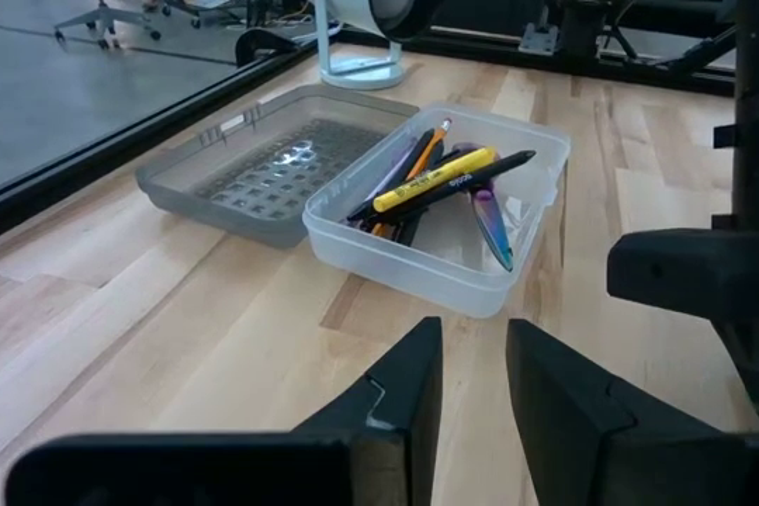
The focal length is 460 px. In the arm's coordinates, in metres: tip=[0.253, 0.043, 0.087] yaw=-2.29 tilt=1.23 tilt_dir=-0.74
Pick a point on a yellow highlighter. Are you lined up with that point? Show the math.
Yellow highlighter: pixel (478, 159)
Where the gripper would land if lowered straight down: below the image
Gap right in the image ≈ 0.023 m
Gap up in the image ≈ 0.214 m
Image right, in the arm's axes = (cos(yaw), sin(yaw)) = (cos(-2.29), sin(-2.29)) = (-0.659, -0.752)
Image up, in the arm's axes = (-sin(yaw), cos(yaw)) = (0.752, -0.659)
Move = gap right · image right + gap up · image up = 0.023 · (-0.659, -0.752) + 0.214 · (0.752, -0.659) = (0.146, -0.158) m
Target = tip + move = (0.253, 0.043) + (0.146, -0.158) = (0.399, -0.115) m
Distance to move = √(0.146² + (-0.158)²) = 0.215 m
Lined up (within 0.02 m)? 0.215 ≥ 0.02, so no
